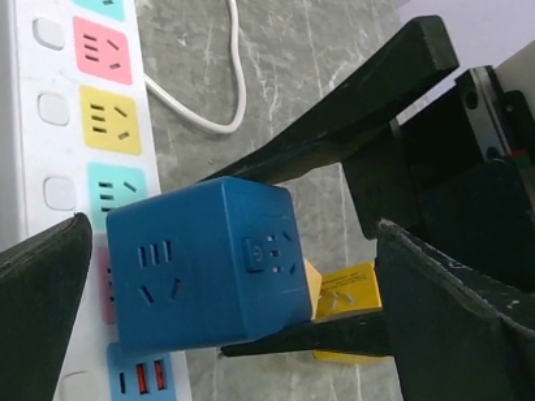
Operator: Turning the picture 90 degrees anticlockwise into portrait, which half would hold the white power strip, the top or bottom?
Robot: Bottom.
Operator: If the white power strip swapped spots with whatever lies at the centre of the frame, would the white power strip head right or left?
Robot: Right.
